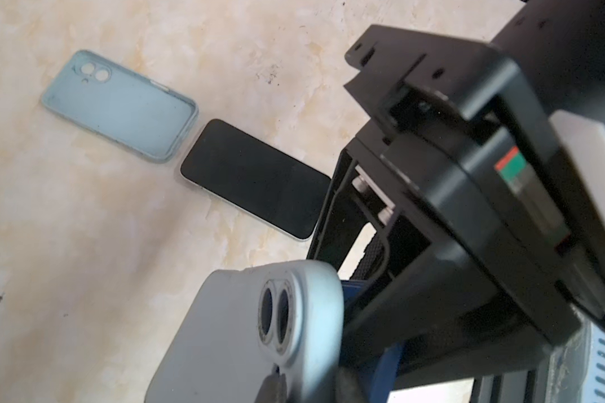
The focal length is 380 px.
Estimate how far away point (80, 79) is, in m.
0.41
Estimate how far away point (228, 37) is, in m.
0.45
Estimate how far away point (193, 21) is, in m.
0.46
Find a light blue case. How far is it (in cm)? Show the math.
Pixel: (114, 102)
Edges: (58, 74), (184, 136)
Size in pixels = √((184 − 58)² + (136 − 74)²) = 140 px
Physical size ≈ 15.4 cm
Distance = focal length × physical size ÷ size in pixels = 380 × 15.4 ÷ 140 = 41.8 cm
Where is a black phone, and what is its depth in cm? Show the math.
Pixel: (230, 163)
Edges: (241, 208), (274, 148)
Size in pixels = √((274 − 241)² + (208 − 148)²) = 68 px
Physical size ≈ 6.9 cm
Distance = focal length × physical size ÷ size in pixels = 380 × 6.9 ÷ 68 = 38.6 cm
